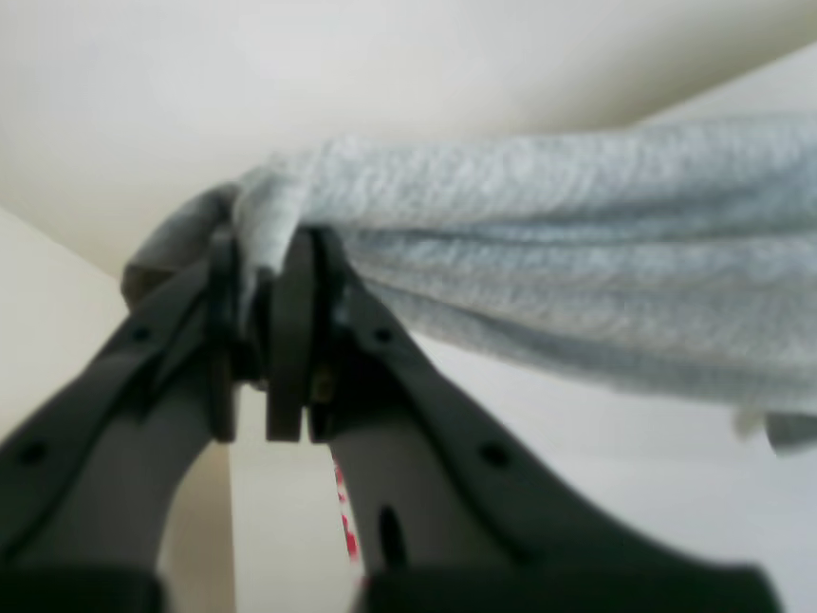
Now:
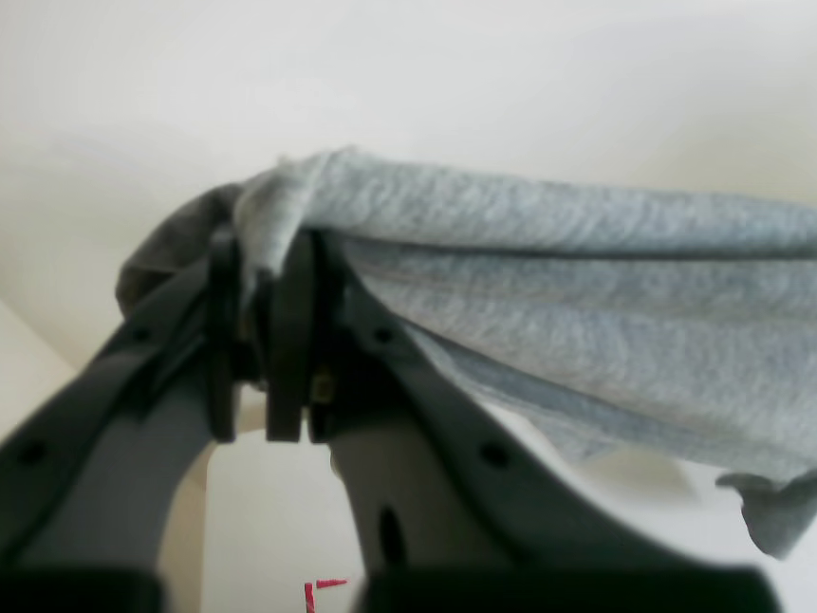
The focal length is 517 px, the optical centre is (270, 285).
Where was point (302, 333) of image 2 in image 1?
on the gripper
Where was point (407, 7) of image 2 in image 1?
out of view
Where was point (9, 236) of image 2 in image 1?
out of view
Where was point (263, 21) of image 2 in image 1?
out of view
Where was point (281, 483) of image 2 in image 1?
hidden
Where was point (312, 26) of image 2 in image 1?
out of view
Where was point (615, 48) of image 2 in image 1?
out of view
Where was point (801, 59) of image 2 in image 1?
out of view
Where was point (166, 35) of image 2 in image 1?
out of view
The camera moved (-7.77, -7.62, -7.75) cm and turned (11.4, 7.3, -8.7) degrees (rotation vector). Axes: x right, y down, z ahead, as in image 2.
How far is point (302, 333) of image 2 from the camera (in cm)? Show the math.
Same point in image 1: it moves with the camera, so can't triangulate
Depth by eye ≈ 9.4 cm
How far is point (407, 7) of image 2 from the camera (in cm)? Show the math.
Same point in image 1: out of view, so can't triangulate
Depth by eye ≈ 42.5 cm
